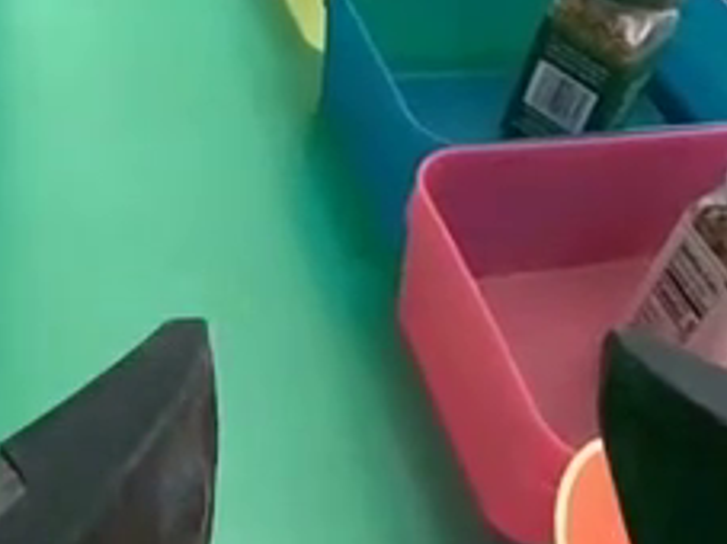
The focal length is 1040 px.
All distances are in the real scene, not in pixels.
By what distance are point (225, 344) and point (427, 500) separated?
88 mm

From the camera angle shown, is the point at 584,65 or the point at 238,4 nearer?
the point at 584,65

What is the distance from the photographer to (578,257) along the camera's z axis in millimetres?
428

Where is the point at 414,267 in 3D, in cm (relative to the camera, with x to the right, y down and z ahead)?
(1.8, -0.2, 36.7)

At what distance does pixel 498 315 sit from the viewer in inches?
16.00

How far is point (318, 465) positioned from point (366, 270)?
0.090m

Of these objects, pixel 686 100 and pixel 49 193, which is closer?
pixel 49 193

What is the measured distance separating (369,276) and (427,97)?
4.82 inches

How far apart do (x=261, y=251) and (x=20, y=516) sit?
0.339 meters

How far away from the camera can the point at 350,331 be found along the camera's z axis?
38.8cm

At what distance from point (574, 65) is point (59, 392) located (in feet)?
0.770

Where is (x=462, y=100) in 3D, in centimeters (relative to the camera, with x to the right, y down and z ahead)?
(4.7, -8.2, 49.6)

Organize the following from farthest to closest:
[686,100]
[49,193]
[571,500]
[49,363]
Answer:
[686,100], [49,193], [49,363], [571,500]

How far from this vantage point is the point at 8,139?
414 millimetres

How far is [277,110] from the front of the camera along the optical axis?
46.0 cm

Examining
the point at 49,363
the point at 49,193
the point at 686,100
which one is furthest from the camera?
the point at 686,100

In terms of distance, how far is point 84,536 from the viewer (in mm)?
69

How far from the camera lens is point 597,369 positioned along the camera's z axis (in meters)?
0.400

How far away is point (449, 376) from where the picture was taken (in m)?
0.359

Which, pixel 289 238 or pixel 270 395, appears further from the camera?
pixel 289 238

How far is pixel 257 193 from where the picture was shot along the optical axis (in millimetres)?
423

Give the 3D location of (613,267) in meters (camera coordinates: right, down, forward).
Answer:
(0.103, -0.003, 0.436)
